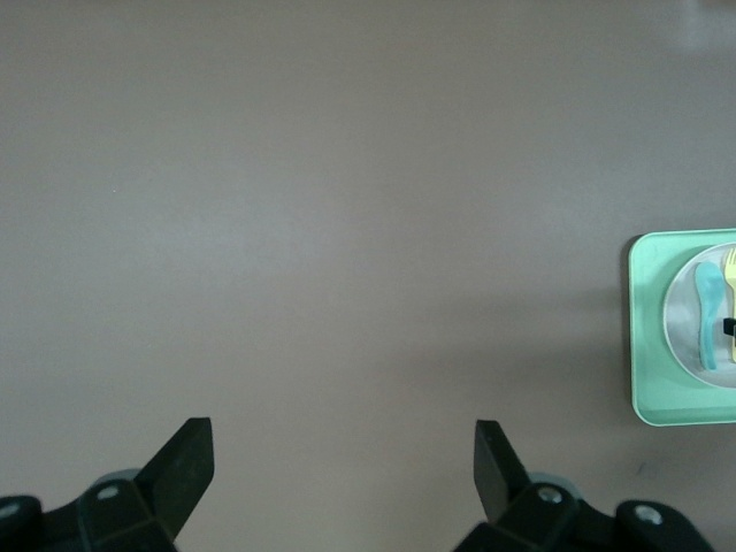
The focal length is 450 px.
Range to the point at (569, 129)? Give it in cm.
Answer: 60.2 centimeters.
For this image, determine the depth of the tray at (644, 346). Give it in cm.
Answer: 60.8 centimeters.
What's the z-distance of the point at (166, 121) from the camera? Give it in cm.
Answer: 60.0 centimeters.
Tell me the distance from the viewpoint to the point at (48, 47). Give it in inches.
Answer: 23.5 inches.
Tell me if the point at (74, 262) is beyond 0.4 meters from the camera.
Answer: Yes.
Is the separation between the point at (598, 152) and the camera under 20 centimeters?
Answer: No.
